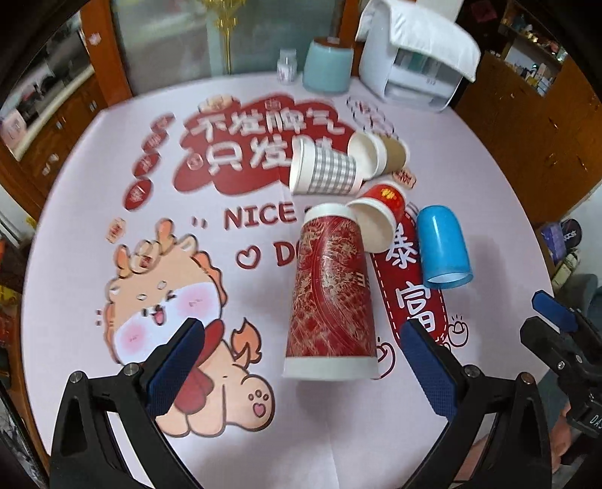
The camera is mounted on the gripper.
To avoid crossing, the arm entering from the image's left edge should take which object, the tall red patterned paper cup at (331, 343) or the blue plastic cup at (444, 255)?
the tall red patterned paper cup

If you're looking at the tall red patterned paper cup at (331, 343) in the image and want to look at the blue plastic cup at (444, 255) next, which way do you shift your gaze, right or left?
right

In a NumPy image array indexed as img[row, col] with row 0 at the top, is the row index of the tall red patterned paper cup at (331, 343) smaller than that of the blue plastic cup at (444, 255)?
no

